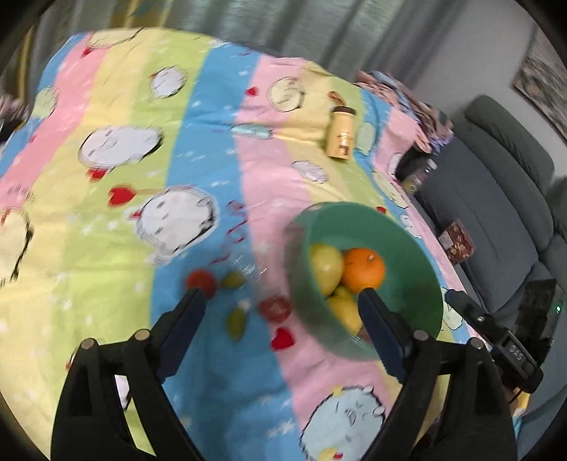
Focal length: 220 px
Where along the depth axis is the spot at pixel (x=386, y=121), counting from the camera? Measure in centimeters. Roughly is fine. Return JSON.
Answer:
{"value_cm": 59}
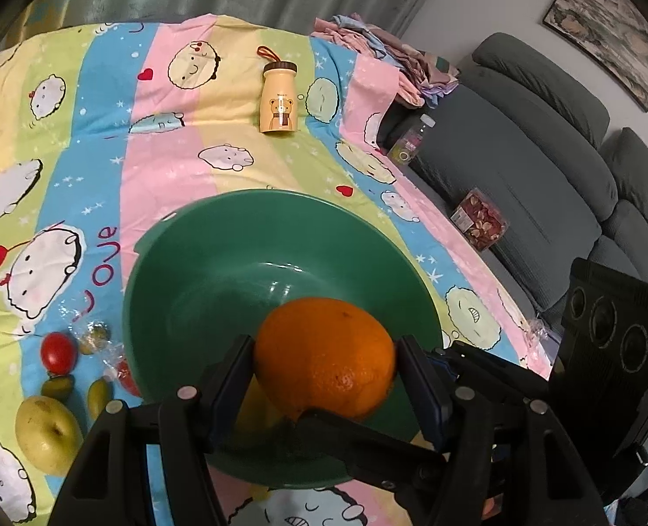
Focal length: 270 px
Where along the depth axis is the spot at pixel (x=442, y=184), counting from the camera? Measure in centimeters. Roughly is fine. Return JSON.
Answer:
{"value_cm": 65}
